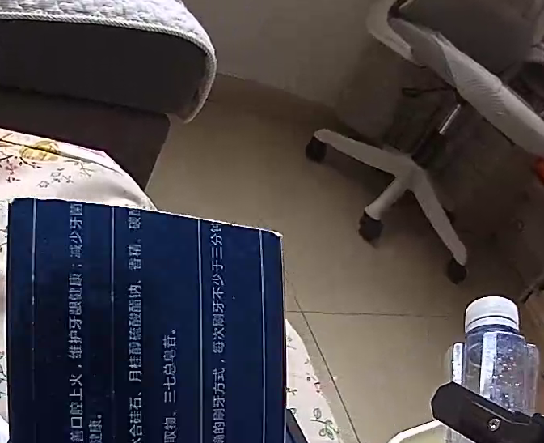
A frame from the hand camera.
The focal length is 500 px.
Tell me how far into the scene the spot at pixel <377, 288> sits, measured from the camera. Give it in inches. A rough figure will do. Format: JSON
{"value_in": 43}
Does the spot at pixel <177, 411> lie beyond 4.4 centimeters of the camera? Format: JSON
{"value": true}
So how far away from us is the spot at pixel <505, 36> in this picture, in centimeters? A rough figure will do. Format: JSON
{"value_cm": 130}
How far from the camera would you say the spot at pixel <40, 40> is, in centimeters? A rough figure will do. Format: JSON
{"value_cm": 51}
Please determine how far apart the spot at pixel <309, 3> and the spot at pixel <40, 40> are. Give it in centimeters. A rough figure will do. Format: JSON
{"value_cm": 99}
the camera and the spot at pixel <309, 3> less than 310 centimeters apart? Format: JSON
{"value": true}
